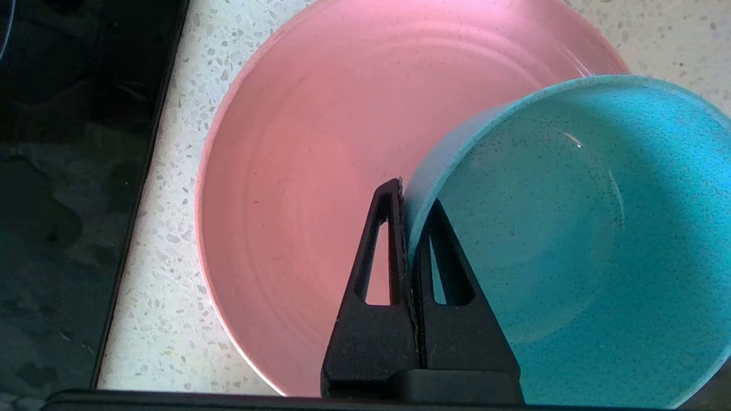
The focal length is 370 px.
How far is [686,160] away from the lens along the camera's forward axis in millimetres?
134

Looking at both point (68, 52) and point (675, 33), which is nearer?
point (68, 52)

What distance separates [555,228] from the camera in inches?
6.44

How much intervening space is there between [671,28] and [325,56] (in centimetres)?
18.1

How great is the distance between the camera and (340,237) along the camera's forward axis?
17.1cm

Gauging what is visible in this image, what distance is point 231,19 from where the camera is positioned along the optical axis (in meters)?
0.16

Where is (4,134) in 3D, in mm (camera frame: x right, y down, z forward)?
(-146, -31, 149)

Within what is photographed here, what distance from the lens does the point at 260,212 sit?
15.9cm

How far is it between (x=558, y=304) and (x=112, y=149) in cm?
20.5

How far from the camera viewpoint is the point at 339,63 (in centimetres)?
15.8

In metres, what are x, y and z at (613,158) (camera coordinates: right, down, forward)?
(0.103, -0.022, 0.153)

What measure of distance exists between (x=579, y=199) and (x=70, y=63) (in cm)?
22.2

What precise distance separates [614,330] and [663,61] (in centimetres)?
14.3

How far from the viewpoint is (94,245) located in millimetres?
159

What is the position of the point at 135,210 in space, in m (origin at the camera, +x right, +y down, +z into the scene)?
(-0.101, 0.000, 0.160)

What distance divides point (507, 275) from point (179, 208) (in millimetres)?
149

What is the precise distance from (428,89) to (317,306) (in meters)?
0.11

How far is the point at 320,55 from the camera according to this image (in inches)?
6.08

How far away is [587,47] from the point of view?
0.536ft
